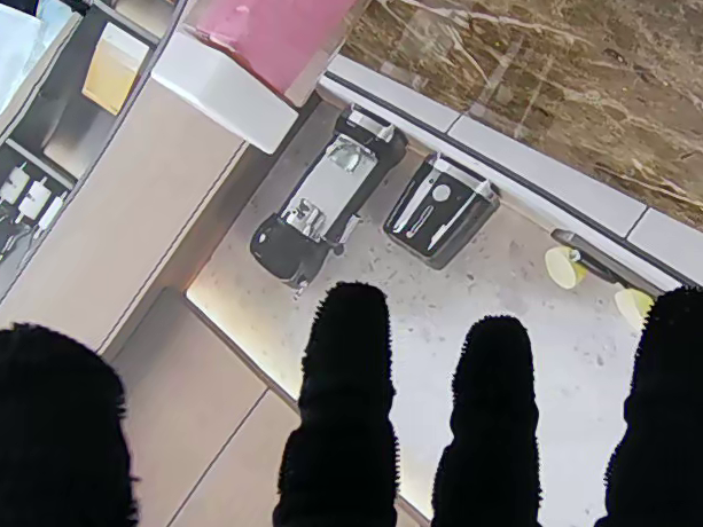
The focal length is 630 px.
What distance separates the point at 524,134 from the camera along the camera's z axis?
532 millimetres

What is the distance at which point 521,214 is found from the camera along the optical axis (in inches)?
25.69

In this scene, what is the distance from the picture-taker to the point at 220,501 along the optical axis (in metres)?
0.726

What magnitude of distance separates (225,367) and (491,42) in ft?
1.702

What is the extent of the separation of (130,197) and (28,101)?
0.298 meters

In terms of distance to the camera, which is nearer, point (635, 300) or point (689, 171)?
point (689, 171)

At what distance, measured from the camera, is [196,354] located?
2.641ft

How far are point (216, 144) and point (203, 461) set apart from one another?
0.411 m

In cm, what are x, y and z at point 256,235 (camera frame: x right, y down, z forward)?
(-11.2, -3.3, 80.3)

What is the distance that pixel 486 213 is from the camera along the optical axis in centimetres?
67.0

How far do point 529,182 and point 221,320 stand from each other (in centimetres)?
40.3

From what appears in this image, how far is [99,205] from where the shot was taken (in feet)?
3.129

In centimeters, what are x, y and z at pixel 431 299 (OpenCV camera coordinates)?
(8.9, 3.9, 67.0)

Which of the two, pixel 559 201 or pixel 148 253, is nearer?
pixel 559 201

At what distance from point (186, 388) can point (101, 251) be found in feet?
0.829

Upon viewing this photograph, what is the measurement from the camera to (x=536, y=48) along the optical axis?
364mm

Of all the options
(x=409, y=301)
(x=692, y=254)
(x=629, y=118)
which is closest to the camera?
(x=629, y=118)

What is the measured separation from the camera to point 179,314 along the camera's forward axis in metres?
0.837

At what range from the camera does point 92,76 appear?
1044mm

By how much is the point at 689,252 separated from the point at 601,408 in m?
0.173

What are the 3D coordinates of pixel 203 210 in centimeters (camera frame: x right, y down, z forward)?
(-18.7, -6.7, 86.4)

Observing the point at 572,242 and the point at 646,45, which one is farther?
the point at 572,242

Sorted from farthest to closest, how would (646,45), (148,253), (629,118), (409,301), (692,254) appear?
1. (148,253)
2. (409,301)
3. (692,254)
4. (629,118)
5. (646,45)
